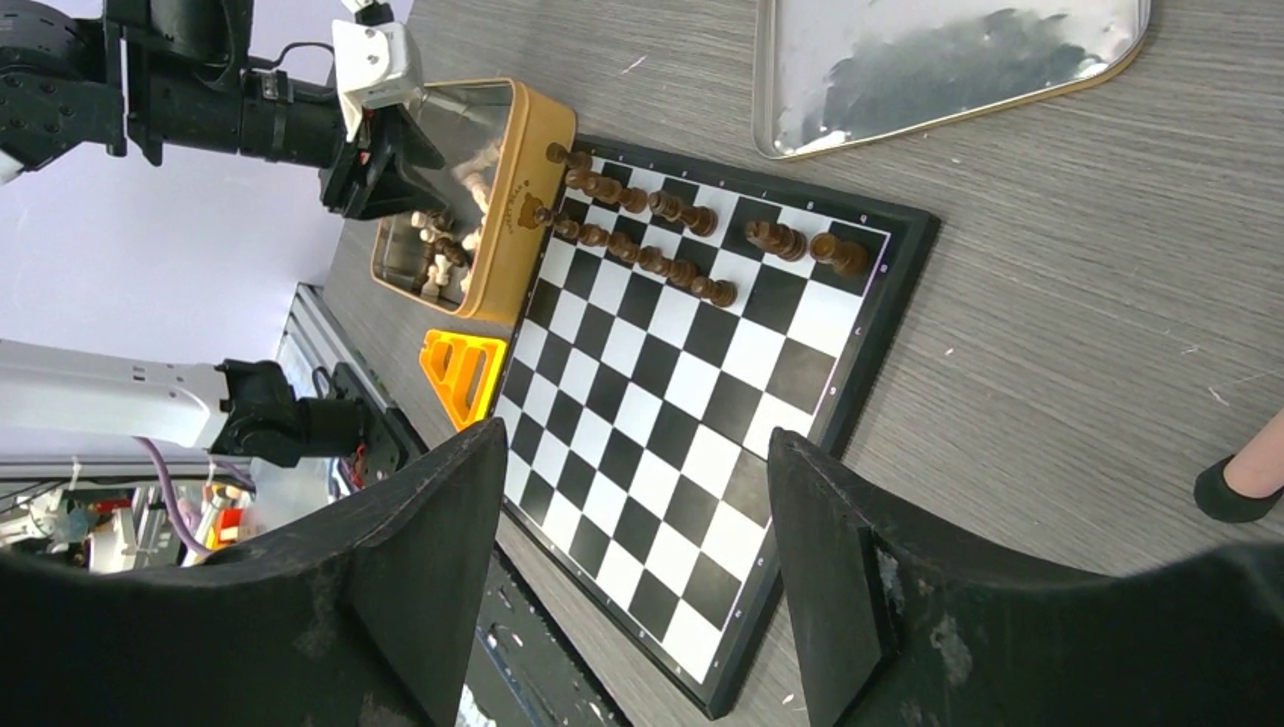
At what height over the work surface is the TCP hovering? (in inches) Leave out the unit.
8.1
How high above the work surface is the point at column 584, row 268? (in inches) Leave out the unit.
0.6
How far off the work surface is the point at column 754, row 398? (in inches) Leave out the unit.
0.6
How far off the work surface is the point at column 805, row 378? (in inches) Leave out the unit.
0.6
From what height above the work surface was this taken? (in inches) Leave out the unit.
12.4
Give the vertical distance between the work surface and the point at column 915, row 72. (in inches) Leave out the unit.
0.0
